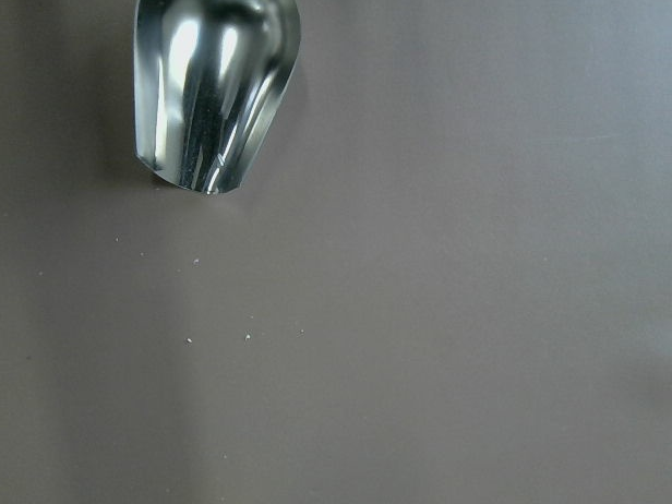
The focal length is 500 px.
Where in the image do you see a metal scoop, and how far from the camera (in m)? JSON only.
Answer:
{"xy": [215, 87], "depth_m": 0.315}

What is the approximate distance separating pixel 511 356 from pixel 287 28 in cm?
27.3

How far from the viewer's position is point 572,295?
371 millimetres

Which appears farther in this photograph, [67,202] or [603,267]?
[603,267]

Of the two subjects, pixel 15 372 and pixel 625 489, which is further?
pixel 625 489

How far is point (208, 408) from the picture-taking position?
35.4 cm

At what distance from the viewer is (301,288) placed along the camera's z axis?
0.353m

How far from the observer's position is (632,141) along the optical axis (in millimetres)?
366

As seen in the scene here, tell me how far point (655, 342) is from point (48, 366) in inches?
17.24

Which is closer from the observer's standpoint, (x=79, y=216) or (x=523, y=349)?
(x=79, y=216)

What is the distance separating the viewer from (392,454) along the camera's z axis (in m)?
0.369

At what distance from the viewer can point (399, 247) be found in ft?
1.170

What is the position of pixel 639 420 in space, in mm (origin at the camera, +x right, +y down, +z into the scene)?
(234, 130, 385)

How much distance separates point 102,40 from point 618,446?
47.1cm

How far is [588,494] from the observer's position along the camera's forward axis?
0.386 meters

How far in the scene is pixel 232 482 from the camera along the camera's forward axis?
36.0 centimetres

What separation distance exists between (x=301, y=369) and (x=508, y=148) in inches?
8.47

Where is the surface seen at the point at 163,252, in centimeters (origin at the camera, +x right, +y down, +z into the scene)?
(-11.7, 0.0, 34.2)
